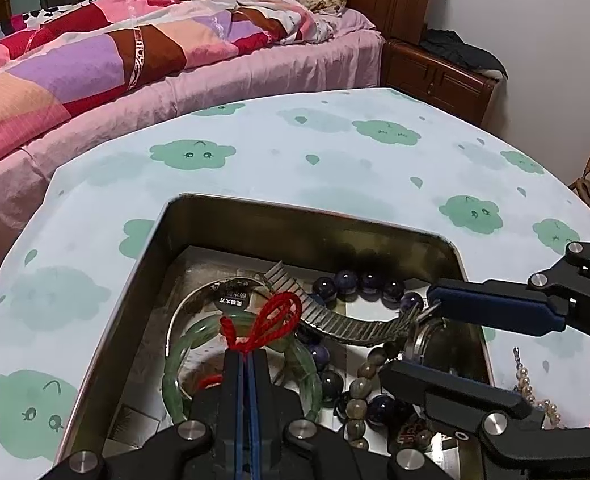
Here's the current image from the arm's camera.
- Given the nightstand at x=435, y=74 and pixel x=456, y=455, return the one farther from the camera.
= nightstand at x=435, y=74
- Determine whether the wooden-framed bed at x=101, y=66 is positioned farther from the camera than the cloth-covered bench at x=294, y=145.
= yep
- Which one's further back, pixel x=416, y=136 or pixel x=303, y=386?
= pixel x=416, y=136
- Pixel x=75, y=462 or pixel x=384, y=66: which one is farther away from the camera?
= pixel x=384, y=66
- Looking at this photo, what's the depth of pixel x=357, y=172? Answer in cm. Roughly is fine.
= 27
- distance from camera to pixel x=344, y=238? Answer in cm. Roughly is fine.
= 18
